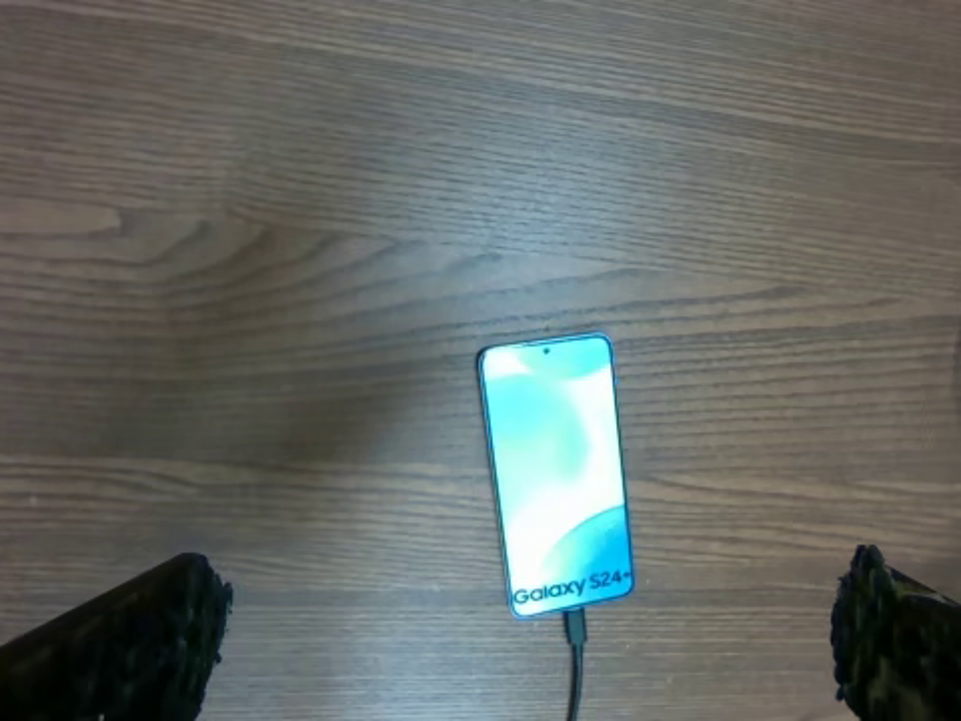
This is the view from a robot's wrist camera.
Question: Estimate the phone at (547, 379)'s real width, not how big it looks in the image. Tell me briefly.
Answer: Looks like 7.4 cm.

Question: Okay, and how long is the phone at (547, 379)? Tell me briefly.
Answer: That's around 15.9 cm.

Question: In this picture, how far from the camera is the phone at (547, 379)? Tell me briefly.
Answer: The phone at (547, 379) sits about 36.1 cm away.

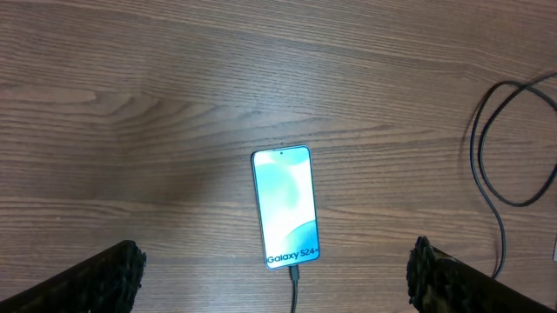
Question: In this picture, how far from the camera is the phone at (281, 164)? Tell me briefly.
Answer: The phone at (281, 164) sits about 36.1 cm away.

